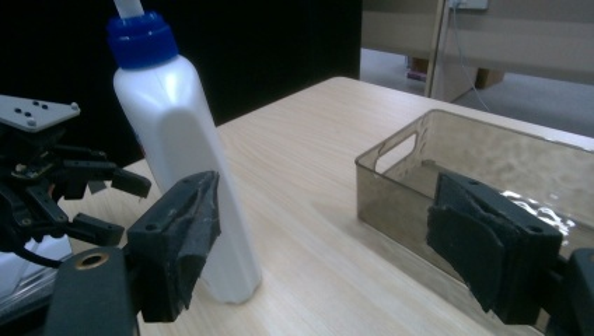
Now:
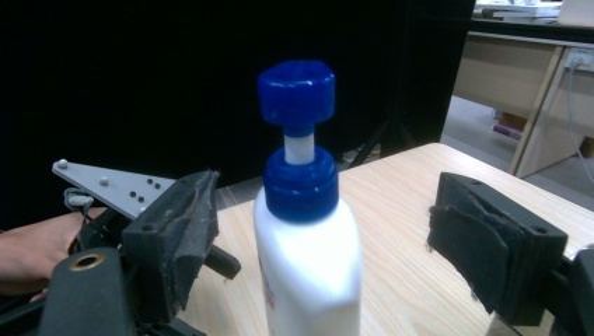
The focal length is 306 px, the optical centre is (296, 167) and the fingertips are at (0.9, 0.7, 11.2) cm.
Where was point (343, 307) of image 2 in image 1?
[180, 113]
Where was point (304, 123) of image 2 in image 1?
out of view
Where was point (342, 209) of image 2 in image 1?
[182, 61]
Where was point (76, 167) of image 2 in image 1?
out of view
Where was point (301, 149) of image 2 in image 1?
[129, 5]
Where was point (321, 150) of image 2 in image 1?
[150, 11]
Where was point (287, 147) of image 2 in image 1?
[118, 6]
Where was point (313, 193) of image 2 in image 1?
[146, 37]
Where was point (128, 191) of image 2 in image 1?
[12, 108]
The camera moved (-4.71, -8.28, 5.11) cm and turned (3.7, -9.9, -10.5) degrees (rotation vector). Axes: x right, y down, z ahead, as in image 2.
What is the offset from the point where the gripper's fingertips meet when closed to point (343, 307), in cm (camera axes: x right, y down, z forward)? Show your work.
In image 1: (180, 113)
Lens distortion: small
With the camera's turn undone = (180, 113) rotated by (-3.7, 9.9, 10.5) degrees = (247, 121)
Shift in y = 121 - 307 = -186 px
Pixels from centre = 121 - 167 = -46 px
Depth = (focal length * move down - pixels from centre * move ahead) / shift = (306 * (-8.28) - (-46) * 5.11) / (-186) = (-2533.68 - (-235.06)) / (-186) = -2298.62 / (-186) = 12.4 cm
Right of the camera = (x - centre x) * depth / focal length = (343 - 296) * 12.4 / 306 = 1.9 cm
Down from the camera = (y - centre y) * depth / focal length = (307 - 167) * 12.4 / 306 = 5.7 cm
Offset = (right, down, depth) - fingertips = (1.9, 5.7, 12.4) - (0.9, 0.7, 11.2) = (1.0, 5.0, 1.2) cm
Would the fingertips close on that exact spot? no
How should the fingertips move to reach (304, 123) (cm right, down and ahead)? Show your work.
In image 1: out of view, so can't triangulate
Estimated depth: about 11.6 cm
Right of the camera = (x - centre x) * depth / focal length = (304 - 296) * 11.6 / 306 = 0.3 cm
Down from the camera = (y - centre y) * depth / focal length = (123 - 167) * 11.6 / 306 = -1.7 cm
Offset = (right, down, depth) - fingertips = (0.3, -1.7, 11.6) - (0.9, 0.7, 11.2) = (-0.6, -2.4, 0.4) cm
Would the fingertips close on that exact spot? no
